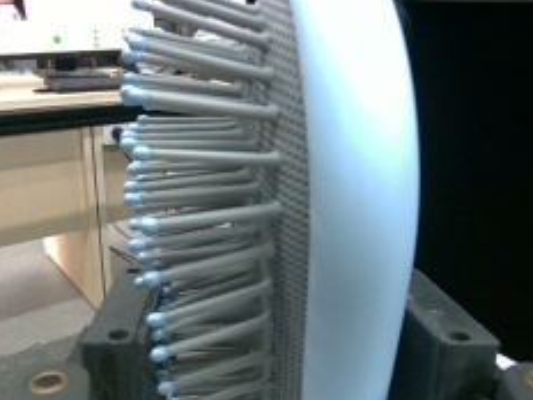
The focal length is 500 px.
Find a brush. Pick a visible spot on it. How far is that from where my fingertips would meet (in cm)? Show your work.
Where the fingertips would meet: at (267, 295), depth ≈ 11.4 cm
Brush: at (269, 141), depth ≈ 7.6 cm
Forward = object depth − fingertip depth = 7.6 − 11.4 = -3.8 cm
Right of the fingertips ≈ -0.3 cm
Down from the fingertips ≈ -2.6 cm
Total distance = √(forward² + right² + down²) = √((-3.8)² + (-0.3)² + (-2.6)²) = 4.6 cm
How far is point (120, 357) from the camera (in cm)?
7.4
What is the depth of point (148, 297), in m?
0.088
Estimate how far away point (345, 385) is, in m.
0.073
